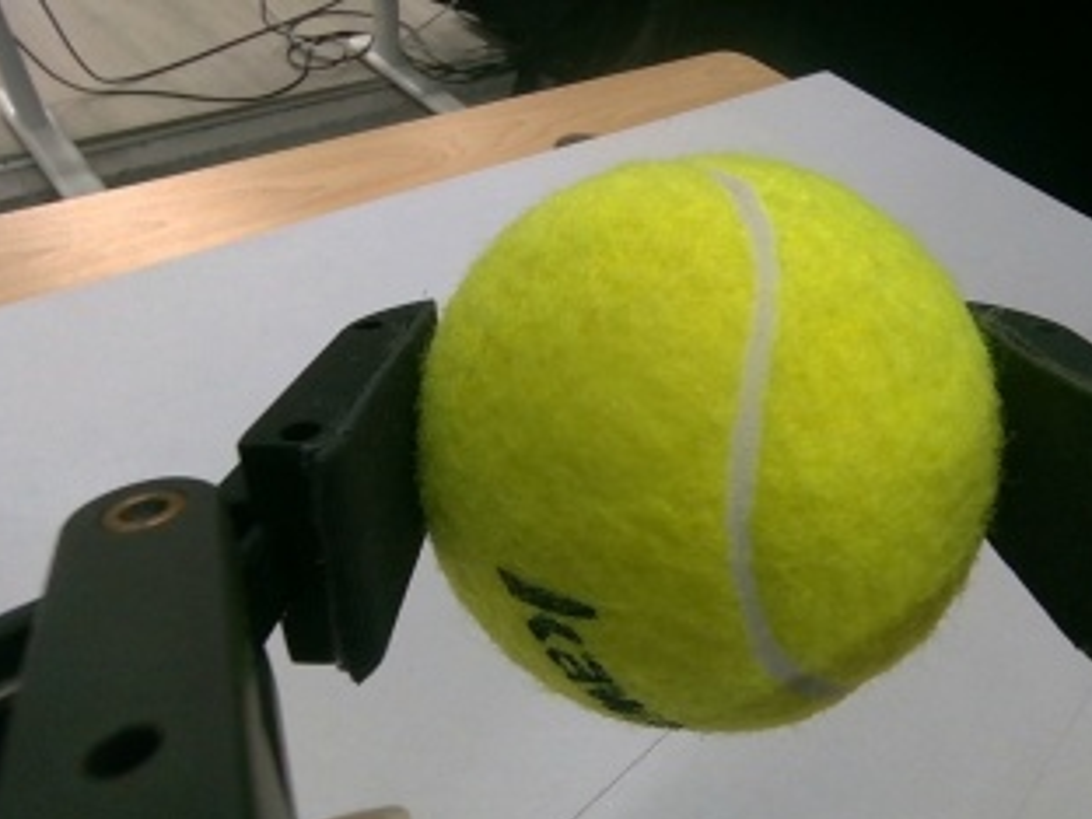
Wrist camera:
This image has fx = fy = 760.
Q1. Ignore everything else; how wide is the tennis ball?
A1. 54 mm

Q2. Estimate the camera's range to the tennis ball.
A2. 58 mm

